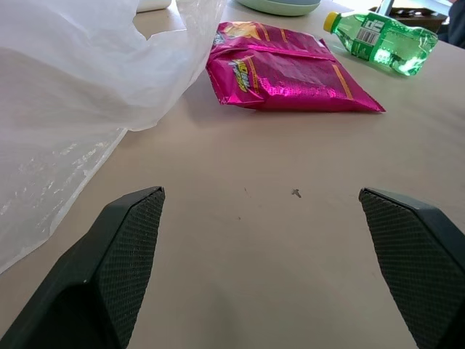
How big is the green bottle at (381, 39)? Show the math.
True span ≈ 14.7 cm
Edges: (326, 18), (426, 56)
Span in the image = √((426 − 326)² + (56 − 18)²) = 107 px
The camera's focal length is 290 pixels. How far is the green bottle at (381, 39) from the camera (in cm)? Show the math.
Depth = focal length × true span / span in the image = 290 × 14.7 / 107 = 39.8 cm
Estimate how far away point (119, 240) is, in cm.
6.6
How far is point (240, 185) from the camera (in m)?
0.200
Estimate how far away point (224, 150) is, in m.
0.226
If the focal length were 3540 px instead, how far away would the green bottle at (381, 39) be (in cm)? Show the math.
Depth = focal length × true span / span in the image = 3540 × 14.7 / 107 = 486.3 cm
